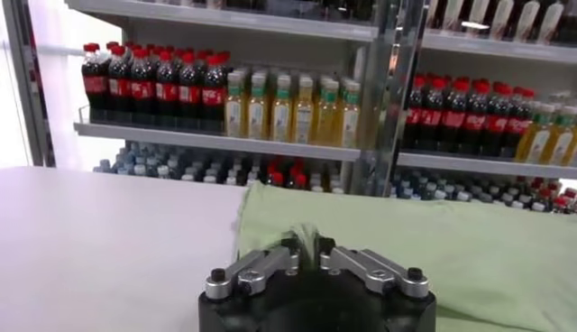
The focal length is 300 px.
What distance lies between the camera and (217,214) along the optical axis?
1.118 feet

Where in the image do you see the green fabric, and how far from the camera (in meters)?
[433,253], 0.310 meters

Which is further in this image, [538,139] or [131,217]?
[538,139]

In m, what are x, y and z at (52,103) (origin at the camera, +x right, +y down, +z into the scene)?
(-0.660, -0.189, 0.824)

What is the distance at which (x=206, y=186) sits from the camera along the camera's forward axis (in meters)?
0.41

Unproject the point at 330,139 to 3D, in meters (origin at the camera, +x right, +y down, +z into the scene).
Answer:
(0.133, -0.099, 0.946)

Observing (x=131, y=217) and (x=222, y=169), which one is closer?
(x=131, y=217)

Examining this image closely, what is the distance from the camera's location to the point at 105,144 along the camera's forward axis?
1.38m

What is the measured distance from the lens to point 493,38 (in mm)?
882

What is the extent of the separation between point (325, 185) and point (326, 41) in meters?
0.56

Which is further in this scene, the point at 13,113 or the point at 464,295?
the point at 13,113

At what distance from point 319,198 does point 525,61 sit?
1296mm

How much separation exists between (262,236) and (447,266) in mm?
186

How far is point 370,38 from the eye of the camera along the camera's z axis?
84.1 centimetres

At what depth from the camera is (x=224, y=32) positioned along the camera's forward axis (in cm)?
112.5

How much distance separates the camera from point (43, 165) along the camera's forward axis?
1625 millimetres

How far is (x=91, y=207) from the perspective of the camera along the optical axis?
32.4 centimetres

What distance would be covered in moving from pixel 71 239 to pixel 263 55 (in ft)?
3.39
